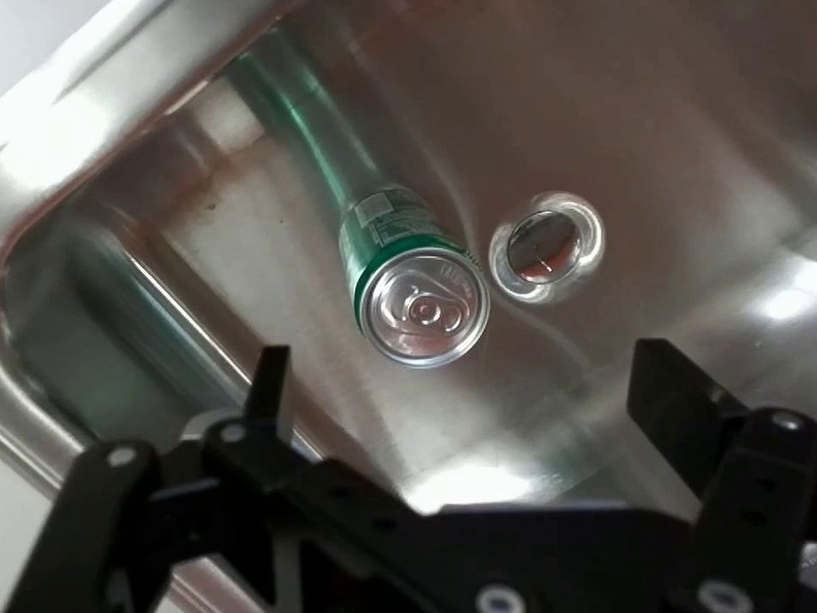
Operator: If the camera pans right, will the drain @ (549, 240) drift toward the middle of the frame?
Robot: yes
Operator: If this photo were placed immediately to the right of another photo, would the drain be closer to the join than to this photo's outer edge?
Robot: no
